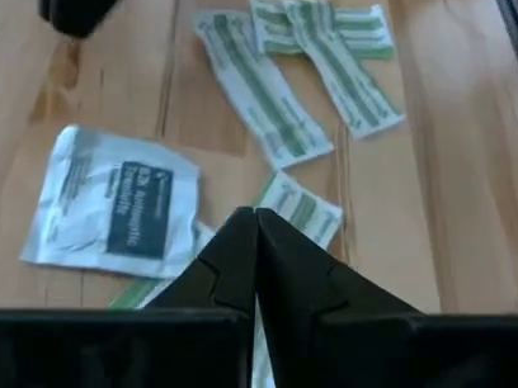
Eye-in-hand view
If the white square packet seen at column 116, row 200 tows the green-and-white strip behind it, which way is the pair heading in the image, right or left?
Answer: left
Sliding the green-and-white strip away from the white square packet seen at column 116, row 200? Push it left or right, as the camera sees it?
Answer: right
